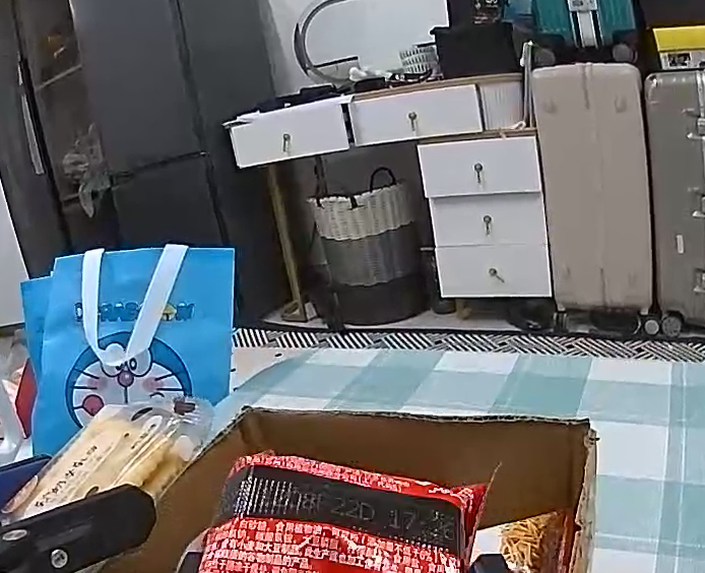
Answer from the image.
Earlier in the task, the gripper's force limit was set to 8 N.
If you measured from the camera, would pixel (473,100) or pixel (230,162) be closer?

Pixel (473,100)

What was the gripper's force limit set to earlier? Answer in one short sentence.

The gripper's force limit was set to 8 N.

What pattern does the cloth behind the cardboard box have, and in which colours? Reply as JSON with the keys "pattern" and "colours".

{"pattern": "checked", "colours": ["light green-blue", "white"]}

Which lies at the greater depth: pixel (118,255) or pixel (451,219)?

Pixel (451,219)

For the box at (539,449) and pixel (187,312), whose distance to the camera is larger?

Pixel (187,312)

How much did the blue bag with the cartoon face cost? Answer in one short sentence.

I can't tell the bag's price from the photo.

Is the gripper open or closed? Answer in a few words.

It looks open.

